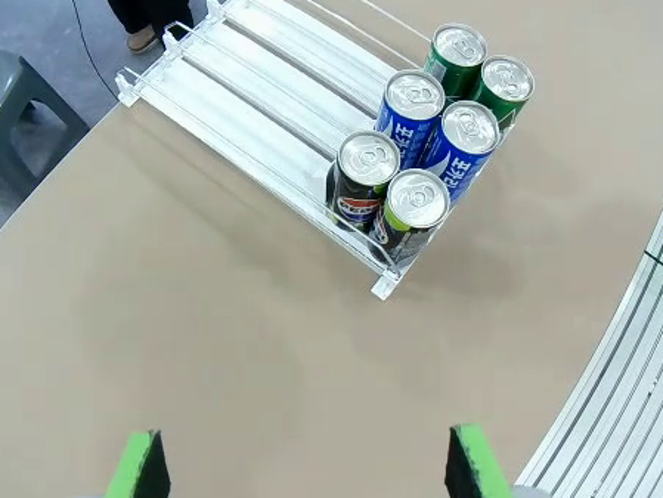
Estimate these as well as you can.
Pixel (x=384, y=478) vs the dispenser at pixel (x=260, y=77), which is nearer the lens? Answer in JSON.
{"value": "pixel (x=384, y=478)"}
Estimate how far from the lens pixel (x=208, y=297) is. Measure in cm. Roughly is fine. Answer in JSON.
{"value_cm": 51}
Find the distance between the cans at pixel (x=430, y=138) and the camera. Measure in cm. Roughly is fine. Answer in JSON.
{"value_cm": 46}
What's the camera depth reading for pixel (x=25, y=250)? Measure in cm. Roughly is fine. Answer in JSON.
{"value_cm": 51}
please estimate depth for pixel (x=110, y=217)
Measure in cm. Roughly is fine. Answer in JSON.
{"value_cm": 53}
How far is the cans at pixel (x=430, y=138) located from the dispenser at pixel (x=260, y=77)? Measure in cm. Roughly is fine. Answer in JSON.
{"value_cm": 23}
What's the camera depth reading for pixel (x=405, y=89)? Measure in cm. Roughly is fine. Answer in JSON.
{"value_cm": 44}
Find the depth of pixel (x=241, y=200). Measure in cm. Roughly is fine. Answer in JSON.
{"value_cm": 54}
